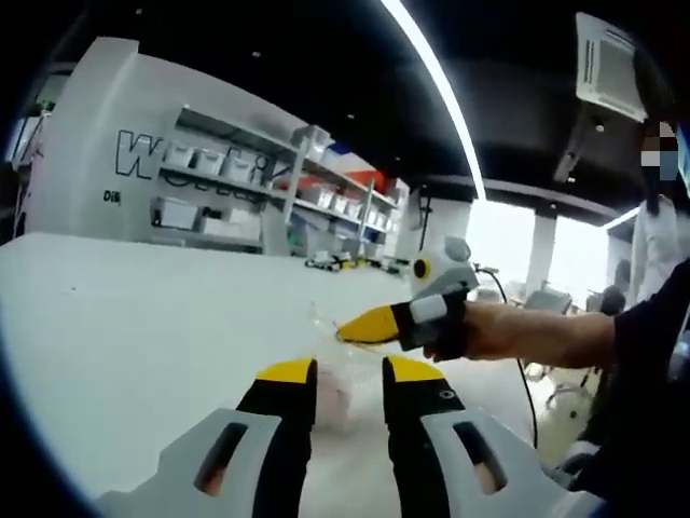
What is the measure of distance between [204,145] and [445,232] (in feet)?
17.24

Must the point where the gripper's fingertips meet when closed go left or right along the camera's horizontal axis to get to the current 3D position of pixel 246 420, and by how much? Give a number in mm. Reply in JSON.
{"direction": "left", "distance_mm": 32}

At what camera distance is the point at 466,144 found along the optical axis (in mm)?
2624

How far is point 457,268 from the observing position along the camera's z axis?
23.6cm

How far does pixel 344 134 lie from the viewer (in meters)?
3.43

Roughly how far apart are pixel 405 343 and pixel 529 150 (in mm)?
4070

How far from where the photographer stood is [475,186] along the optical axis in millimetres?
4145

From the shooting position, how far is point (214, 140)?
2067 millimetres

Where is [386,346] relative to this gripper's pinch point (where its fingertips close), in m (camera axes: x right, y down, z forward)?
(0.067, 0.103, 0.255)

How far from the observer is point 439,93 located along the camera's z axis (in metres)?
2.07

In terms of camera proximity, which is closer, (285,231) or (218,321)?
(218,321)

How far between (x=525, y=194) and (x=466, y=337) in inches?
227.76

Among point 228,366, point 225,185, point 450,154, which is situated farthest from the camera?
point 450,154

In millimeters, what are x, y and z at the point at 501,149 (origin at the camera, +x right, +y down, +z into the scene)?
(2554, -1850, 2868)

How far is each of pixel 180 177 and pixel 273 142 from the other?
1141mm

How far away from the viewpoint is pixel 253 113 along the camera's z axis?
2325mm

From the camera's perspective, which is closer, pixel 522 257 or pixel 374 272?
pixel 374 272

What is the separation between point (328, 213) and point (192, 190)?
1872 millimetres

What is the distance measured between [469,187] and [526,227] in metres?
1.75

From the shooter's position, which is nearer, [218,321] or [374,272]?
[218,321]

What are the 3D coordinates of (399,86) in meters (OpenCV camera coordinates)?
(0.613, -2.126, 2.168)

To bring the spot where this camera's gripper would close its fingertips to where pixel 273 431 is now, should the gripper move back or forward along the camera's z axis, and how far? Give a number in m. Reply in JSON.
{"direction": "back", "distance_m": 0.071}

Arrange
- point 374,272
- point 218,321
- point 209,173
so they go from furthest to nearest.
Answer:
point 209,173
point 374,272
point 218,321

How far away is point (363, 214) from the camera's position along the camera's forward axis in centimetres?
373.2

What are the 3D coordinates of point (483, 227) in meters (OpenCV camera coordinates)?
(3.212, -0.784, 4.769)

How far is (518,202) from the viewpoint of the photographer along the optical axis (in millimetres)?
4227

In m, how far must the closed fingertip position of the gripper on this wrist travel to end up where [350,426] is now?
0.12
